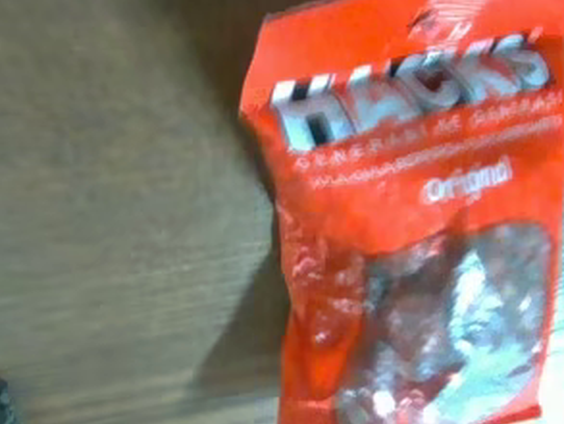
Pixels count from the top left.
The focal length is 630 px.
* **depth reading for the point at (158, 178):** 18.8 cm.
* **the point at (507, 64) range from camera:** 17.2 cm.
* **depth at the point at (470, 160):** 16.9 cm.
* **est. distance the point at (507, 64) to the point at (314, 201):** 6.7 cm.
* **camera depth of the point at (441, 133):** 16.7 cm.
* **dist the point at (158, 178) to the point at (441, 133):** 8.3 cm.
